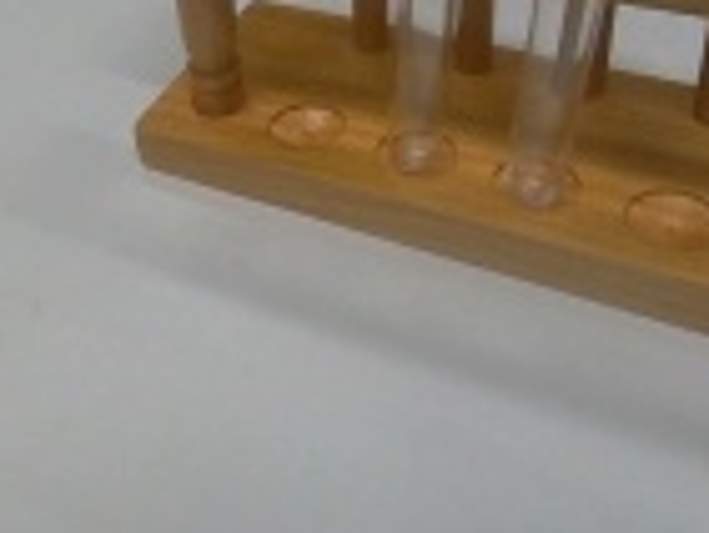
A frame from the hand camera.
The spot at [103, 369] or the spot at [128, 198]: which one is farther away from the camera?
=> The spot at [128, 198].
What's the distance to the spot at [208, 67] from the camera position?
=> Approximately 27.6 cm.
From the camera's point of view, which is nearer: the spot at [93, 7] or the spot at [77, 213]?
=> The spot at [77, 213].
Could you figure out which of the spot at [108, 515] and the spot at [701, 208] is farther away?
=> The spot at [701, 208].
